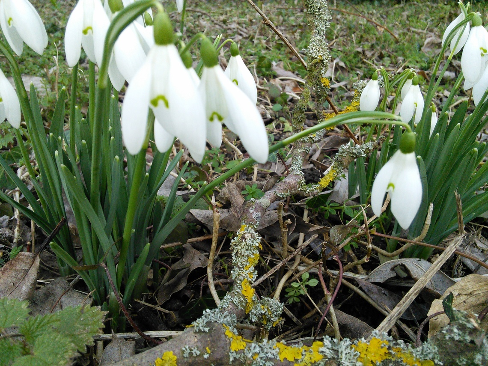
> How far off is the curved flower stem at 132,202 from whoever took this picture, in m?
0.180m
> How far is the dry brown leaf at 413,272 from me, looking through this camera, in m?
0.230m
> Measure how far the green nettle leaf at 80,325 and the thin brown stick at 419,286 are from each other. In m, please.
0.127m
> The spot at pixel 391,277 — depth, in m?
0.241m
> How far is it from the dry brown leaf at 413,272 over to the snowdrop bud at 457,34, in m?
0.120m
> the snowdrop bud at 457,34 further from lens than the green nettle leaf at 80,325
Yes
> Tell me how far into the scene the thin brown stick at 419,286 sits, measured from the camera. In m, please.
0.212m
